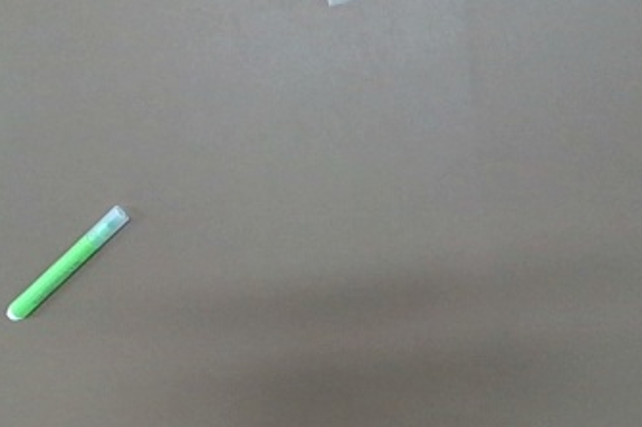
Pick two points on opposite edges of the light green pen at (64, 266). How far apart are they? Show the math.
Real size ≈ 13.5 cm
Opposite edges: (9, 319), (124, 211)
Size in pixels = √((124 − 9)² + (319 − 211)²) = 158 px
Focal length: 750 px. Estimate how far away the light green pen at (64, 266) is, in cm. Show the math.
Distance from the camera = focal length × real size ÷ size in pixels = 750 × 13.5 ÷ 158 = 64.1 cm
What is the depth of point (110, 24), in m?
0.593
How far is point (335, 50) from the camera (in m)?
0.578
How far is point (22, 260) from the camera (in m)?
0.620
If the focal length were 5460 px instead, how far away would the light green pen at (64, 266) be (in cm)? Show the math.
Distance from the camera = focal length × real size ÷ size in pixels = 5460 × 13.5 ÷ 158 = 466.5 cm
